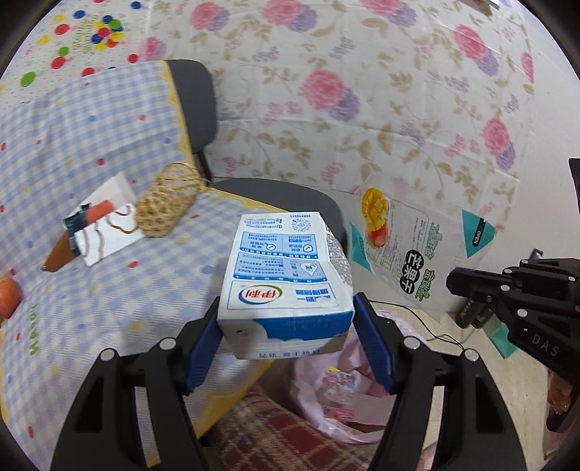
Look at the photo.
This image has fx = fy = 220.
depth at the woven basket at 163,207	0.279 m
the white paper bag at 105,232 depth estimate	0.260 m
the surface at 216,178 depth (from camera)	0.686 m
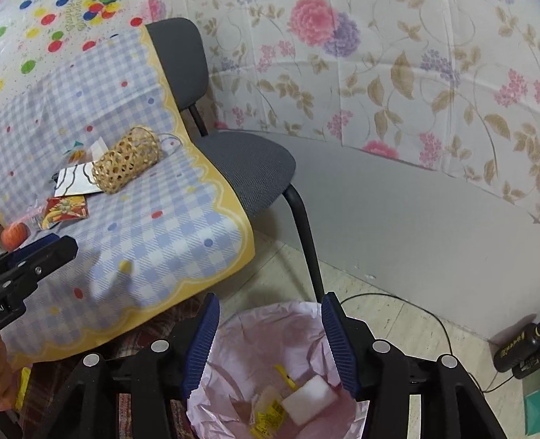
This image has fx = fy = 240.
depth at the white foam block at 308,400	0.378 m
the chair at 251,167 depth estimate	0.327 m
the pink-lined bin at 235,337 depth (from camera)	0.355 m
